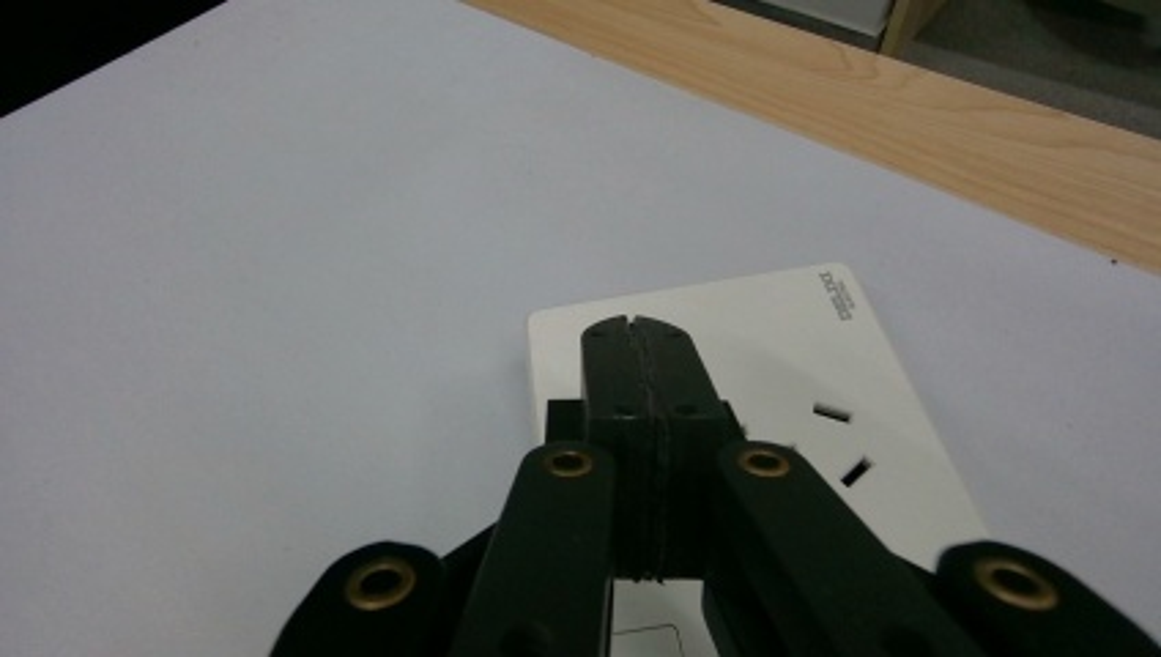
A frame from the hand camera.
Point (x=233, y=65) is 0.000 m above the table.
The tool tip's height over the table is 0.050 m.
